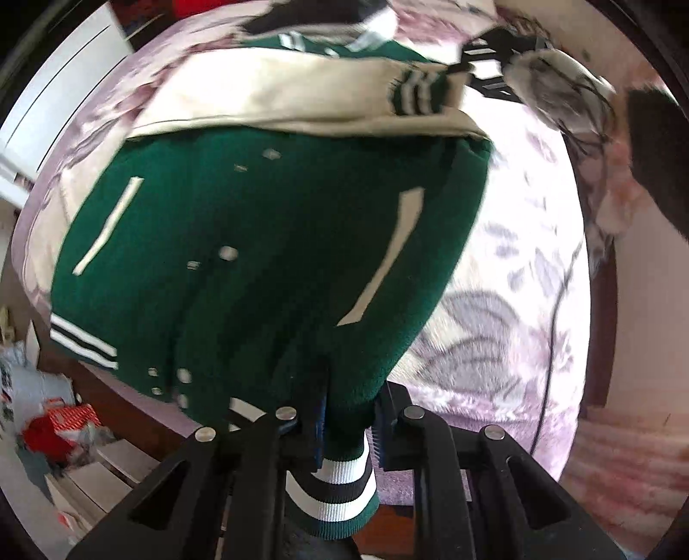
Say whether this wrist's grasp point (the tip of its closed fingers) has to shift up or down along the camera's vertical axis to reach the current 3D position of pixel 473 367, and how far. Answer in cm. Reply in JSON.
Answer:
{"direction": "down", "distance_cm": 4.1}

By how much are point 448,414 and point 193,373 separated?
247 mm

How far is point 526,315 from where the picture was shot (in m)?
0.247

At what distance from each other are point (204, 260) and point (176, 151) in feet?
0.598

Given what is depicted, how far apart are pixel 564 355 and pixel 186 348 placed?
1.421 feet

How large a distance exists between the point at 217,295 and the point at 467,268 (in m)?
0.253

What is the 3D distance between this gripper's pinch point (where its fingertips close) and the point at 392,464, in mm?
69

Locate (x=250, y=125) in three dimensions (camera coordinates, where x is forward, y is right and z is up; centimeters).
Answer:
(26.8, -12.0, 20.9)

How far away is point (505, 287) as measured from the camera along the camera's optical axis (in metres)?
0.253

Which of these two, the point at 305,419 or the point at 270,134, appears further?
the point at 270,134

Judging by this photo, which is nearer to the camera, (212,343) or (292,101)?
(212,343)

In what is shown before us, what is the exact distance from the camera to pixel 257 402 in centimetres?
20.9

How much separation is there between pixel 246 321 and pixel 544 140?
0.535 meters

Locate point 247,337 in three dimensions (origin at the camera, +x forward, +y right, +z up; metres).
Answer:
(0.219, -0.087, -0.041)

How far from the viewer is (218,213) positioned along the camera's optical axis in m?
0.243

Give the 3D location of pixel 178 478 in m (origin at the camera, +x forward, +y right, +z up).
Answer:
(0.047, -0.046, -0.051)

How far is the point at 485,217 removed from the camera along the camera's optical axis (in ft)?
0.894

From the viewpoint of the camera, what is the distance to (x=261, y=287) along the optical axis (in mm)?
227

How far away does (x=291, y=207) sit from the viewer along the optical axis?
24.3 centimetres

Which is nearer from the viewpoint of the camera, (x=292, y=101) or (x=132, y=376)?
(x=132, y=376)

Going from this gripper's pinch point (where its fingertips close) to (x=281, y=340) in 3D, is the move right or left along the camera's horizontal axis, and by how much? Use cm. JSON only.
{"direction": "left", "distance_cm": 5.4}

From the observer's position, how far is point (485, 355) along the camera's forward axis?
0.235 m

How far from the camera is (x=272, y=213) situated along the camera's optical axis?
242 millimetres

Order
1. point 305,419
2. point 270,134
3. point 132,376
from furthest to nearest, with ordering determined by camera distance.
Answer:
point 270,134 → point 132,376 → point 305,419

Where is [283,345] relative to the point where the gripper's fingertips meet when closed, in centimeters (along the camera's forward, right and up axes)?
(8.7, -5.2, -1.2)

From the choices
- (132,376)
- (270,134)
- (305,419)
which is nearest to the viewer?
(305,419)

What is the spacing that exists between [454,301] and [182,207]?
1.026 feet
